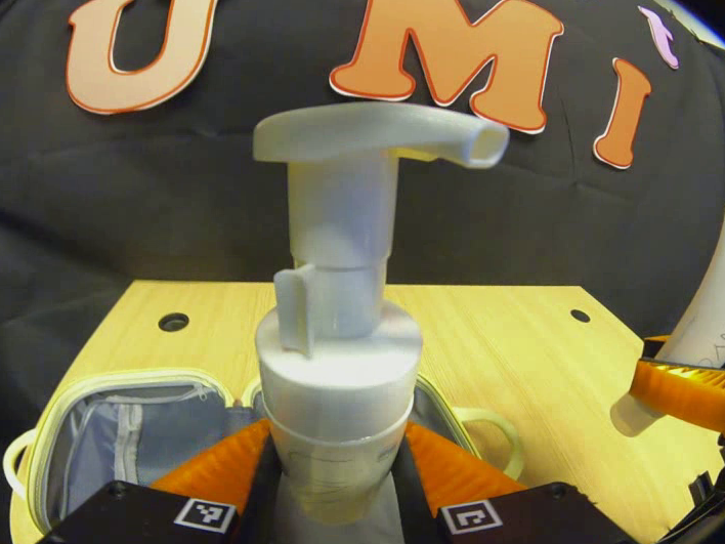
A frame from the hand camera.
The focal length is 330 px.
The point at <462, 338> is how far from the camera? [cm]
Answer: 58.8 cm.
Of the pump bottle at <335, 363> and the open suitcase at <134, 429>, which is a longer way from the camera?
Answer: I think the open suitcase.
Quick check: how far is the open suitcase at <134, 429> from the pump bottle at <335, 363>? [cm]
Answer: About 37.3 cm apart.
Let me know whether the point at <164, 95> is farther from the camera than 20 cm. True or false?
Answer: True.
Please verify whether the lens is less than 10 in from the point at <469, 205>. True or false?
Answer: False.
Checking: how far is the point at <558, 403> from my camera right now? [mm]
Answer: Estimated at 449 mm.
